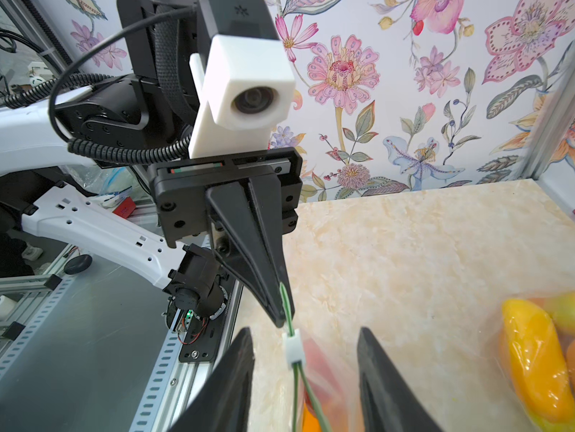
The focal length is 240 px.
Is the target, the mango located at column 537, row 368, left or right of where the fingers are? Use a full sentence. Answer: The mango located at column 537, row 368 lies to the gripper's right.
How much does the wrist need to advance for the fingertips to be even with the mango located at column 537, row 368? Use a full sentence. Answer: Along the tool axis, the mango located at column 537, row 368 sits beyond the tool tip by 3.9 in.
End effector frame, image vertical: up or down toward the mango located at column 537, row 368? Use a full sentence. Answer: Per the wrist feed, pointing the jaws at the mango located at column 537, row 368 needs a move down.
